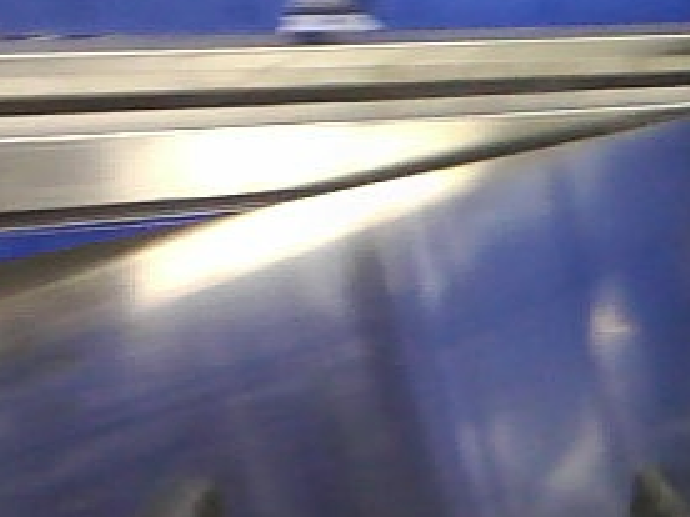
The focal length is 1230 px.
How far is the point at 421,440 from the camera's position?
1.619 ft

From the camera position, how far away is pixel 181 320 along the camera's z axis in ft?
1.91

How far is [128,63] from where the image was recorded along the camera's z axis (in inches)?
26.41

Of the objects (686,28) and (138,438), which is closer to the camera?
(138,438)

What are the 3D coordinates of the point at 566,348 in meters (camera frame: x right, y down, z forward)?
(0.098, 0.040, 0.544)

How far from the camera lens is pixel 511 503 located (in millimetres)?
458

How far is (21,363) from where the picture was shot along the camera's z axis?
557mm

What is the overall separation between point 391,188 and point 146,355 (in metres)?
0.19

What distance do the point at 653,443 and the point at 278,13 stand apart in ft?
1.31

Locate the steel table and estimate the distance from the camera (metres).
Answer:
(283, 353), 0.554 metres

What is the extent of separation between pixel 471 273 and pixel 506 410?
0.11 metres

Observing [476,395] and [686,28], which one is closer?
[476,395]

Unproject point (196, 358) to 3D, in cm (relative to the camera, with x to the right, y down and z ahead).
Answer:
(-6.6, 4.4, 55.4)

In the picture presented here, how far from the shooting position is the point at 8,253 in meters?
0.66

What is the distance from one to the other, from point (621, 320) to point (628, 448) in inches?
3.74

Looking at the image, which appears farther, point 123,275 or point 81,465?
point 123,275

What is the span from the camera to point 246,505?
0.47 meters

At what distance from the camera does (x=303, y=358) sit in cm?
54.9
